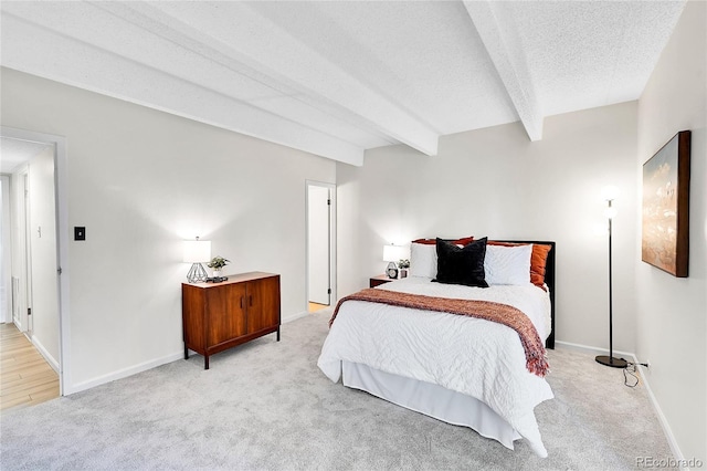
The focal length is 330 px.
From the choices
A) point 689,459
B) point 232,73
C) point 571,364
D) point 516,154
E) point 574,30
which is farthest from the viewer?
point 516,154

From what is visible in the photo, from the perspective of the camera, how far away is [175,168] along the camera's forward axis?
3.32 meters

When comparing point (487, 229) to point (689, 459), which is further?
point (487, 229)

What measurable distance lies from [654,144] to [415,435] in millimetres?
2733

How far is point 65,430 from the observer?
7.15 feet

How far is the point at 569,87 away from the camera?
2.95 m

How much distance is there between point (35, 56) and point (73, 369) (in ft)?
7.52

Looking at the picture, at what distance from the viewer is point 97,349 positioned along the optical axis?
2805 millimetres

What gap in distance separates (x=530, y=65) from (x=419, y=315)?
2089 mm

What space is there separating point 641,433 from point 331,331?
215 centimetres

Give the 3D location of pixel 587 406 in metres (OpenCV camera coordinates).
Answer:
(1.71, 1.25, 2.43)

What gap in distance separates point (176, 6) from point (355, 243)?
392 cm

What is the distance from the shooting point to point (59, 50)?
2.21 meters

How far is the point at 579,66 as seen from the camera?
2.57 m

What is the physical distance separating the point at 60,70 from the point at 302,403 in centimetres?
286

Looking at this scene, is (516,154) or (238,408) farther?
(516,154)

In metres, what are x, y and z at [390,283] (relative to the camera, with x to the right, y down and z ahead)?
(0.38, 0.49, 3.38)

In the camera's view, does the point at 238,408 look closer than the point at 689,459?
No

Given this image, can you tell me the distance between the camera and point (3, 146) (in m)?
2.90

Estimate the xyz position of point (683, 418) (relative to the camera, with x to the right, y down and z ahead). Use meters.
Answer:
(1.78, 0.99, 1.79)

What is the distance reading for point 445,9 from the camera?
1874 mm

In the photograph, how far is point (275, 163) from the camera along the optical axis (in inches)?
174

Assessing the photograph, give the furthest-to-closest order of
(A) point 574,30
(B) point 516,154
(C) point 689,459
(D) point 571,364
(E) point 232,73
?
(B) point 516,154, (D) point 571,364, (E) point 232,73, (A) point 574,30, (C) point 689,459
